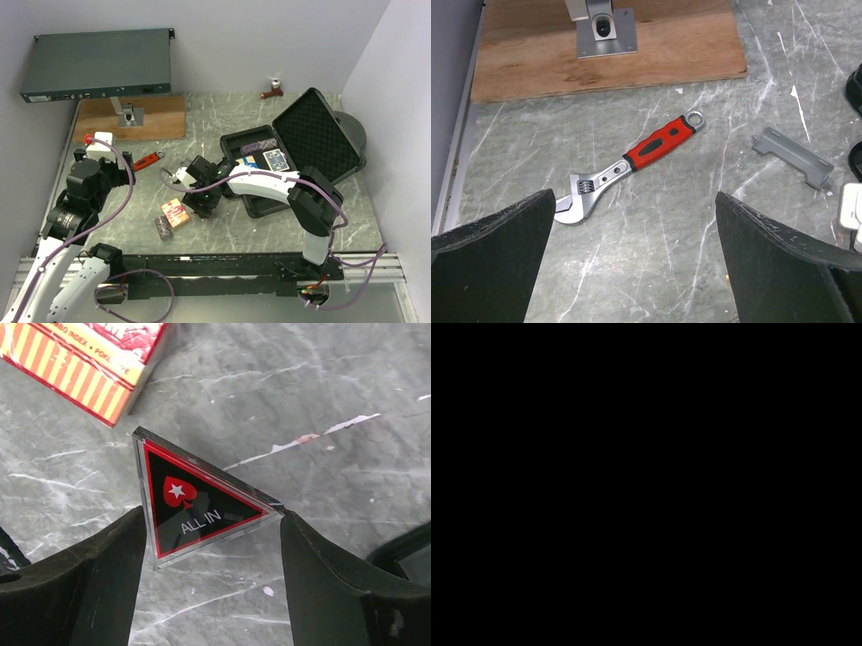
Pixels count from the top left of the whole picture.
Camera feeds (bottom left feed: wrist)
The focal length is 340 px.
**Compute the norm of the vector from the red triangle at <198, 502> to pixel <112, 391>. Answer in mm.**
Approx. 57 millimeters.

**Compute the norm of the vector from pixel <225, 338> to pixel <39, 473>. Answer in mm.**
Approx. 123 millimeters.

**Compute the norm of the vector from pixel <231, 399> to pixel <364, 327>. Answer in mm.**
Approx. 62 millimeters.

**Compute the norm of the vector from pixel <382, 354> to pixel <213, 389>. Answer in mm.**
Approx. 72 millimeters.

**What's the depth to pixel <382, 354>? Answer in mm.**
Approx. 136 millimeters.

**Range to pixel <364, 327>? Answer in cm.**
Approx. 13.2 centimeters.

